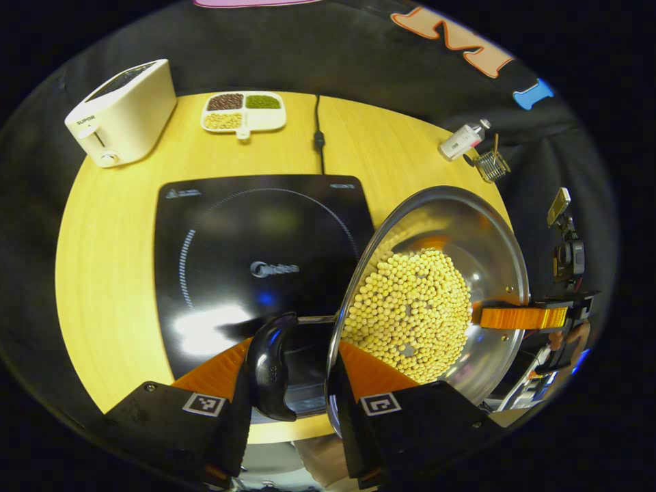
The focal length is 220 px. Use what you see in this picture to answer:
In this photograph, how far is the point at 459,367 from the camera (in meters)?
0.187

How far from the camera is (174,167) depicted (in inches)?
10.05

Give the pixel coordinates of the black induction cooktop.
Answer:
(238,246)

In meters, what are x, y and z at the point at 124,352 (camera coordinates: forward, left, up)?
(0.158, 0.259, -0.163)

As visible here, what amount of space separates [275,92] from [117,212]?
0.429 metres

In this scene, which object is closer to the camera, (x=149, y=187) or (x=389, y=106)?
(x=149, y=187)

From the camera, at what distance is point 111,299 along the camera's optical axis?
6.77 inches

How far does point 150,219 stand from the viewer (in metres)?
0.224

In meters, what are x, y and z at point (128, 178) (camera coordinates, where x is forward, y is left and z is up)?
(0.220, 0.307, 0.129)

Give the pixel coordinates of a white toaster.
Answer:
(122, 113)

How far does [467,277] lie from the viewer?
0.743 ft

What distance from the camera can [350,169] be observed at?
36.9cm

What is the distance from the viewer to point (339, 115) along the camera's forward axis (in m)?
0.412

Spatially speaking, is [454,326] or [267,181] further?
[267,181]

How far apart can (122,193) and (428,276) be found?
43.1 cm

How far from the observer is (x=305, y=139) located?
356 mm

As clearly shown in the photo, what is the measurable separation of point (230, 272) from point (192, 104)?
0.412 metres

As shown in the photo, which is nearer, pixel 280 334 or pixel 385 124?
pixel 280 334

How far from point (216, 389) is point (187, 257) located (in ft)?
0.606
